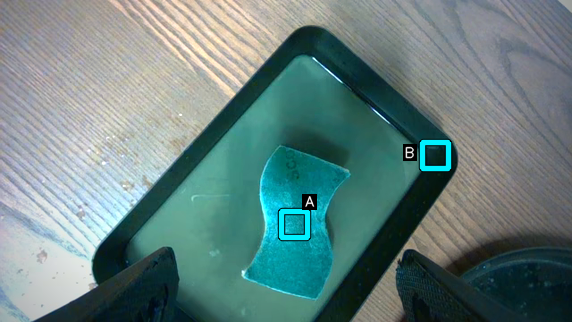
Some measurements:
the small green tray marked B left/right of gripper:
right
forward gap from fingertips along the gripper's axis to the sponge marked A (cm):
12.3
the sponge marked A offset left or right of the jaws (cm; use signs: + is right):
0.7
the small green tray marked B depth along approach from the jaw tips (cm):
18.3
